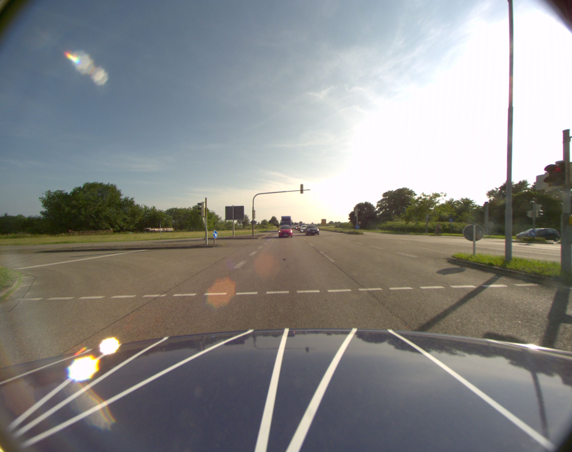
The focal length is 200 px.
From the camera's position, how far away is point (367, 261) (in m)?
8.61

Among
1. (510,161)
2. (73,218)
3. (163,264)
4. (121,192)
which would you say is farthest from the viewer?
(121,192)

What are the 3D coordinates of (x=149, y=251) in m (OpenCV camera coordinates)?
(-10.12, 1.68, 14.81)

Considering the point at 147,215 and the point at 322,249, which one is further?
the point at 147,215

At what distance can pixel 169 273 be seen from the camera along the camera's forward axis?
745 centimetres

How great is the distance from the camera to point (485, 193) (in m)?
58.0

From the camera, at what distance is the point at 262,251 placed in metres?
12.9

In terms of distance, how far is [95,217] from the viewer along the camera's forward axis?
54.7 metres

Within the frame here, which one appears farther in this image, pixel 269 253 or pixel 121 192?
pixel 121 192

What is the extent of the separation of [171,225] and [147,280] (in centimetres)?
7726

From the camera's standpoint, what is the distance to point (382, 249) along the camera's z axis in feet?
38.9

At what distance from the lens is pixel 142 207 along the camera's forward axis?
7753 cm

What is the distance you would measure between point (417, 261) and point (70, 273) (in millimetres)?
13731

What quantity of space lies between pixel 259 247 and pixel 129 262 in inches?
298

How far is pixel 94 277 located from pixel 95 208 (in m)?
68.6

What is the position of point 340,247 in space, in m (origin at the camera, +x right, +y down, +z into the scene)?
(3.60, 1.30, 13.65)

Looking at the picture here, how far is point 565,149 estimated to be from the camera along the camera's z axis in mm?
4666

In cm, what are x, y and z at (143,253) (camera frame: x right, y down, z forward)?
(-990, 170, 1383)

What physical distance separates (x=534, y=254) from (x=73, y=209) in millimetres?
81130

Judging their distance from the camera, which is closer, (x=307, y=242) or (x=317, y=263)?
(x=317, y=263)

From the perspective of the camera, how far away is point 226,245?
57.3 feet

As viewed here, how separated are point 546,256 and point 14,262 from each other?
90.7ft

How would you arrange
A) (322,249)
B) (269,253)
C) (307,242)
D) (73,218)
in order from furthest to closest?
1. (73,218)
2. (307,242)
3. (322,249)
4. (269,253)
